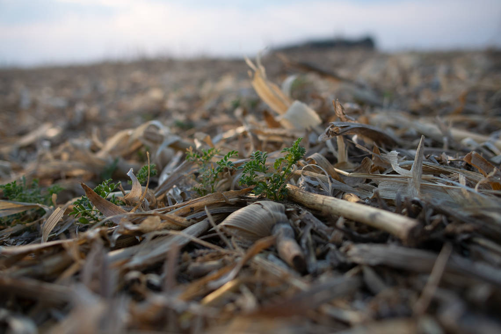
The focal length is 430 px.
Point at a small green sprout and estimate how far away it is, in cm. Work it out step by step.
Location: (270, 174)
Opposite edges: (240, 185), (305, 149)
Span in the image = sqrt((305 - 240)^2 + (185 - 149)^2) = 74 px
True span ≈ 8.5 cm
Distance from the camera = focal length * true span / span in the image = 430 * 8.5 / 74 = 49.4 cm
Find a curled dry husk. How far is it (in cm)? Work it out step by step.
Location: (254, 220)
Opposite edges: (224, 230), (284, 210)
Span in the image = sqrt((284 - 224)^2 + (230 - 210)^2) = 63 px
True span ≈ 6.8 cm
Distance from the camera = focal length * true span / span in the image = 430 * 6.8 / 63 = 46.4 cm
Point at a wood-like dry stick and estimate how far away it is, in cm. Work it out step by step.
Location: (360, 214)
Opposite edges: (287, 188), (418, 232)
Span in the image = sqrt((418 - 287)^2 + (232 - 188)^2) = 138 px
True span ≈ 13.5 cm
Distance from the camera = focal length * true span / span in the image = 430 * 13.5 / 138 = 42.1 cm
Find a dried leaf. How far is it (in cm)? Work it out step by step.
Location: (358, 130)
Opposite edges: (326, 128), (399, 140)
Span in the image = sqrt((399 - 326)^2 + (140 - 128)^2) = 74 px
True span ≈ 10.3 cm
Distance from the camera = focal length * true span / span in the image = 430 * 10.3 / 74 = 59.9 cm
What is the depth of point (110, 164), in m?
0.74
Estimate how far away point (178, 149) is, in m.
0.73
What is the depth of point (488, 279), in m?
0.34
